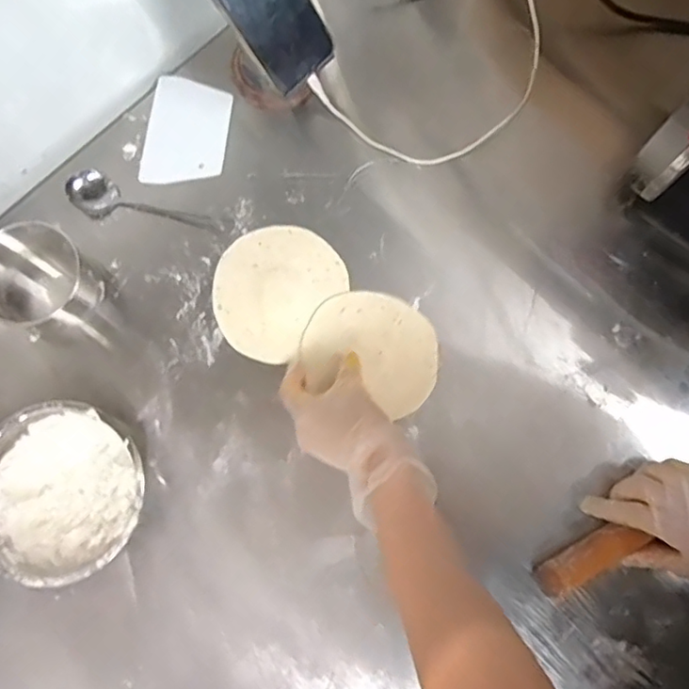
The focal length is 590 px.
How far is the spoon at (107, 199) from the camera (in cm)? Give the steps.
Edge pixels: (79, 173), (219, 231)
True size across the line of sight ≈ 15.1 cm
Size in pixels = sqrt((219 - 79)^2 + (231 - 173)^2) = 152 px
Depth = focal length * true size / size in pixels = 590 * 15.1 / 152 = 58.6 cm
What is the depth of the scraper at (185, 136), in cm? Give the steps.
Edge pixels: (188, 78), (168, 184)
True size across the line of sight ≈ 11.3 cm
Size in pixels = sqrt((188 - 168)^2 + (184 - 78)^2) = 108 px
Depth = focal length * true size / size in pixels = 590 * 11.3 / 108 = 61.7 cm
